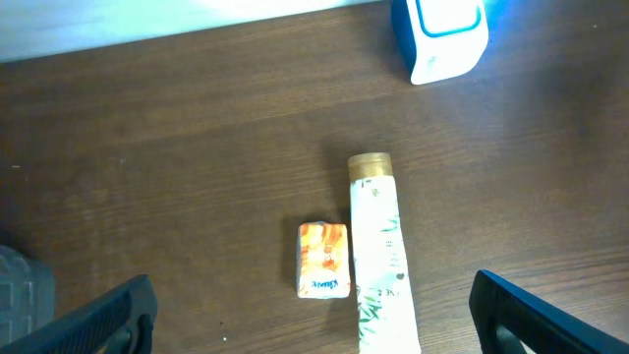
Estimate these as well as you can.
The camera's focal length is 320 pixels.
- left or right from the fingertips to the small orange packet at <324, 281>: Right.
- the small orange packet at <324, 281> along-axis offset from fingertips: 0.181 m.
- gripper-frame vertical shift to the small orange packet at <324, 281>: Down: 0.172 m.
